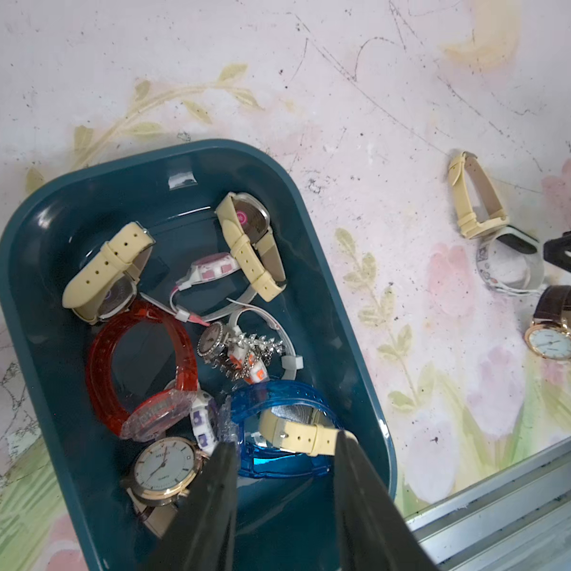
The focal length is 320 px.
Based on the photo, the length of the cream-strapped watch at (466,165) is estimated at 7.3 cm.
Between the dark teal tray at (82,207) and the cream-strapped watch at (466,165), the more distant from the lens is the cream-strapped watch.
